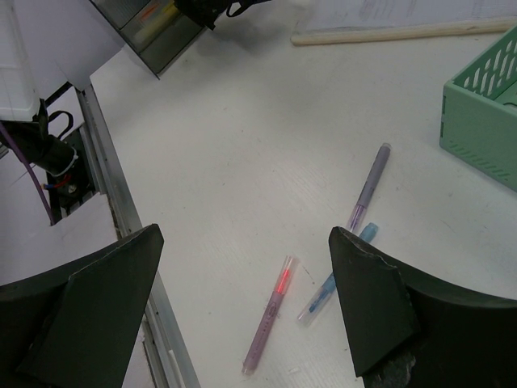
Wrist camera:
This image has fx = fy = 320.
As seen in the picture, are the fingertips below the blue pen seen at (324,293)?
No.
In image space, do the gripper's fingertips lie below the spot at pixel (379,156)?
Yes.
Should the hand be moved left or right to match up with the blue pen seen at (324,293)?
Right.
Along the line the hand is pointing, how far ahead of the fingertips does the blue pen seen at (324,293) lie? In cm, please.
4.1 centimetres.
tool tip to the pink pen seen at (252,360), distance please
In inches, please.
8.2 inches.
